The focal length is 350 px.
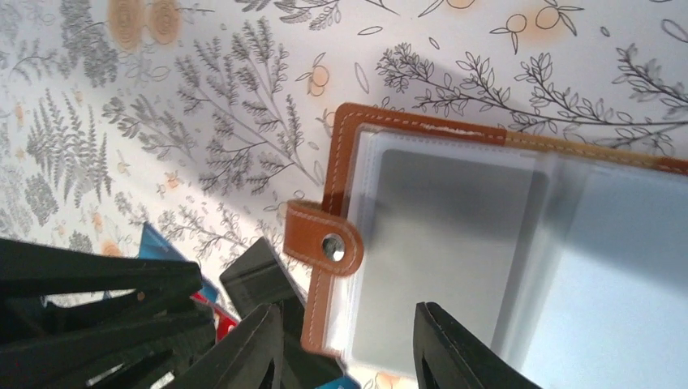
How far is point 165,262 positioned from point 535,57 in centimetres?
15.7

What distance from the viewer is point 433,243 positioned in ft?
0.394

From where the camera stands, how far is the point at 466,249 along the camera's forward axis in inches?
4.66

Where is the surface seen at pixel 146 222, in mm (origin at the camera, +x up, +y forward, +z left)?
(-18, 255, 147)

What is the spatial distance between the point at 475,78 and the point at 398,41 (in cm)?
3.4

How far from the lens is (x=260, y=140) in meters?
0.184

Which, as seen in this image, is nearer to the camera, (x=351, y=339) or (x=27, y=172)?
(x=351, y=339)

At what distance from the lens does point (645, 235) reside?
0.102 metres

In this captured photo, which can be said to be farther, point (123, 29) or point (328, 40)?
point (123, 29)

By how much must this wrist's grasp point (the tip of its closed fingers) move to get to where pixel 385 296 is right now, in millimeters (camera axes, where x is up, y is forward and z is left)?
(-3, 34, -13)

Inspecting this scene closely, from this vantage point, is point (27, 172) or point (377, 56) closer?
point (377, 56)

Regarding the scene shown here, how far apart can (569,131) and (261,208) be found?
146mm

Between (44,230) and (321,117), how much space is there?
1.202 ft

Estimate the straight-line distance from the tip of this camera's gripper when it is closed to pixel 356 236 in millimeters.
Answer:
30

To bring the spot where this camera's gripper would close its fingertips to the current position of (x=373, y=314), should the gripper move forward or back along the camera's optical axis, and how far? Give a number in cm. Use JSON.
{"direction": "forward", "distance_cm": 3.7}

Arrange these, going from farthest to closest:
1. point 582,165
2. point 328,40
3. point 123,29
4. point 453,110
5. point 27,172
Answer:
point 27,172
point 123,29
point 328,40
point 453,110
point 582,165

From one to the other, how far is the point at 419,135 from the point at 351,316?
73 mm

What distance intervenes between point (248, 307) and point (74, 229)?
0.740 feet

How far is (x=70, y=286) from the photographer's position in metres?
0.122

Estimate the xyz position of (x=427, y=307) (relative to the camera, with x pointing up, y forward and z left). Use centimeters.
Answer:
(-2.8, 8.9, -2.1)

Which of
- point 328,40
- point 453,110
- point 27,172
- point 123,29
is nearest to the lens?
point 453,110

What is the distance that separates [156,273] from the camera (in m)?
0.135

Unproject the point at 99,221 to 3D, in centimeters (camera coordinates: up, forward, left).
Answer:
(-2.0, 29.2, 20.9)

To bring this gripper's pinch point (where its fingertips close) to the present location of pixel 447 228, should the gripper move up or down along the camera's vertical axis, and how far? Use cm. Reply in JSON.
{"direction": "up", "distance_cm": 2.3}

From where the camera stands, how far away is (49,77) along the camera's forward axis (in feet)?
0.964

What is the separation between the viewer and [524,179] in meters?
0.111

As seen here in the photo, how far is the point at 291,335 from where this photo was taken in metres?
0.195
